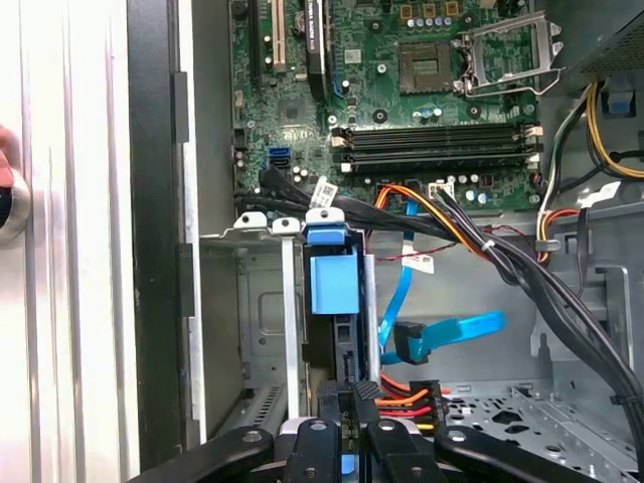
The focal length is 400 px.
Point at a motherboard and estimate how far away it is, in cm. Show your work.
Pixel: (349, 95)
Edge pixels: (233, 105), (536, 105)
Span in the image = 536 − 233 = 303 px
Actual span ≈ 24.2 cm
Distance = focal length × actual span ÷ span in the image = 400 × 24.2 ÷ 303 = 31.9 cm
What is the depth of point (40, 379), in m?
0.350
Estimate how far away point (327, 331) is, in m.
0.184
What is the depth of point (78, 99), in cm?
35.7
